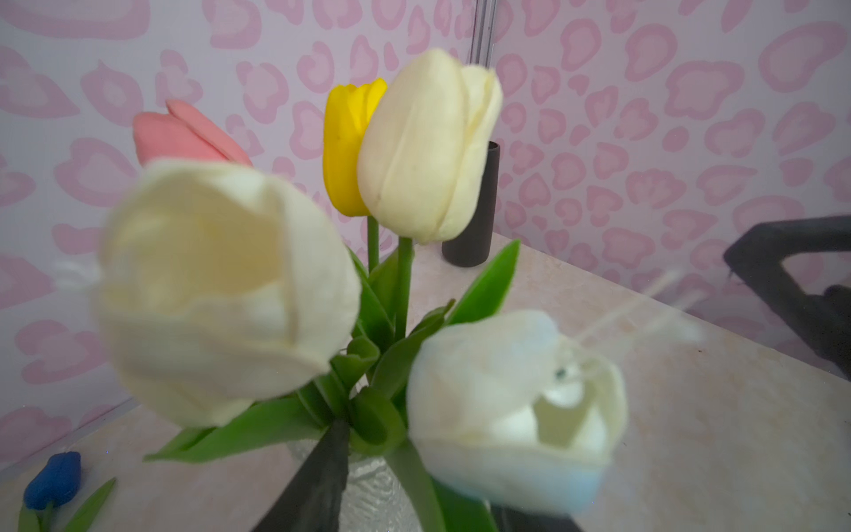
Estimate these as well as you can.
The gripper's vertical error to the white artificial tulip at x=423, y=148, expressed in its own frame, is 8 cm up.
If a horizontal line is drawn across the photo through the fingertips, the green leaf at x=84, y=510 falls below it.
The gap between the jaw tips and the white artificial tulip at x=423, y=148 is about 8 cm.
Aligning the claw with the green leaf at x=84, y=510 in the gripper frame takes 30 cm to the left and 22 cm down.
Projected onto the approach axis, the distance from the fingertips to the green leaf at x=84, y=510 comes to 9 cm.
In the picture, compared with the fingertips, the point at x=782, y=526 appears lower.
